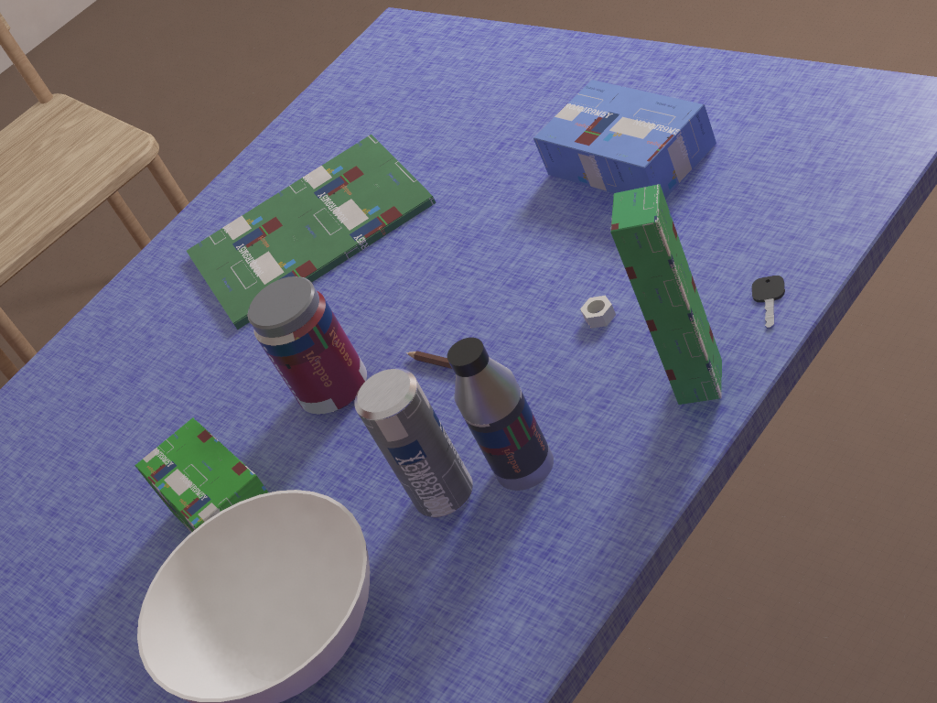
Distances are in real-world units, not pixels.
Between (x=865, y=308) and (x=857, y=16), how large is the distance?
80.5cm

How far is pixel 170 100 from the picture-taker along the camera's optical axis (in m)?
3.633

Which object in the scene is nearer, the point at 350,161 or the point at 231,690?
the point at 231,690

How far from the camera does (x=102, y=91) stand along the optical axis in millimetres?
3799

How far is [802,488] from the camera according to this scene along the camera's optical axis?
2.116m

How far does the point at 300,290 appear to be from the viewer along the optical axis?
129.6 cm

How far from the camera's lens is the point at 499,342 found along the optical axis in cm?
133.7

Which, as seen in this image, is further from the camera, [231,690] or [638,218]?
[231,690]

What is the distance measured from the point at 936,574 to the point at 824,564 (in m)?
0.150

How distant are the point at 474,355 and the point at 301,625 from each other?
26.6 centimetres

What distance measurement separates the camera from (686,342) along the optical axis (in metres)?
1.150

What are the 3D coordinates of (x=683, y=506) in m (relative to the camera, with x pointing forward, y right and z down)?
(1.129, 0.167, 0.120)

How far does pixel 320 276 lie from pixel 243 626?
43.2 centimetres

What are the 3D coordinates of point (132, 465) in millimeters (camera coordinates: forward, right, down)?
(1404, -324, 110)

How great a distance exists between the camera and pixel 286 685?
106.5cm

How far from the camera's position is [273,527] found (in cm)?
121.3

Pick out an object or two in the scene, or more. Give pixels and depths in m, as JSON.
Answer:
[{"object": "box", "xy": [625, 139], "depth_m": 1.397}, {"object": "book", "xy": [310, 225], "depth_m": 1.560}]
